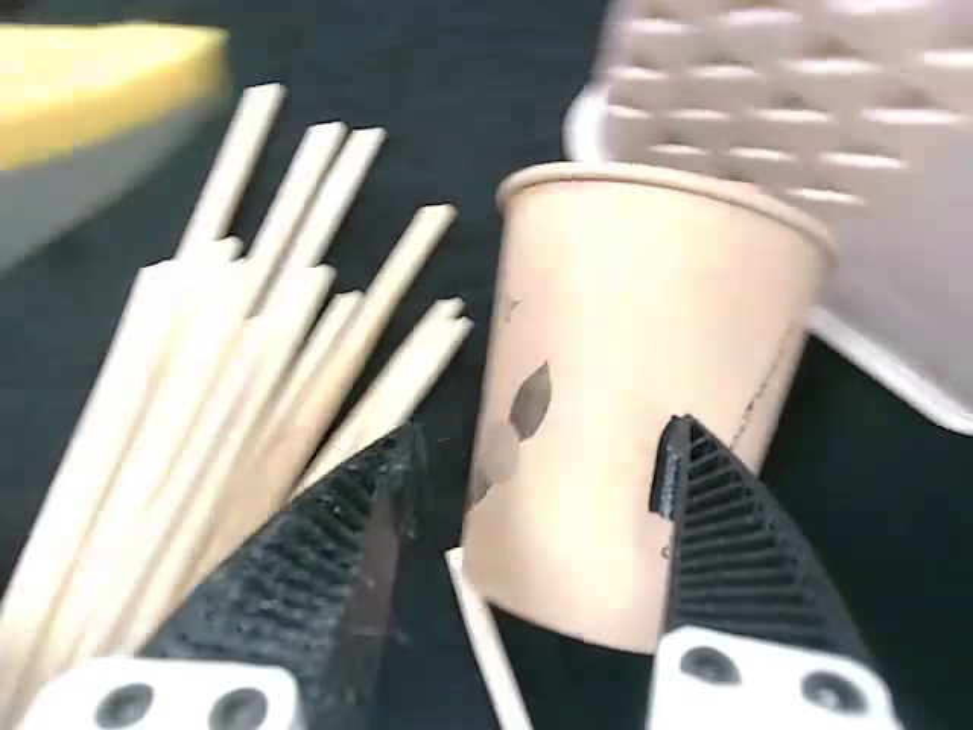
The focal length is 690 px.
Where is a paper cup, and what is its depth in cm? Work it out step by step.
Location: (657, 288)
Edges: (583, 639), (677, 173)
Size in the image = √((677 − 583)² + (639 − 173)²) = 475 px
Physical size ≈ 9.0 cm
Depth = focal length × physical size / size in the image = 690 × 9.0 / 475 = 13.1 cm
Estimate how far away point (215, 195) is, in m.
0.187
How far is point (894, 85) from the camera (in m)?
0.112
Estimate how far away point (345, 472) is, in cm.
11.5
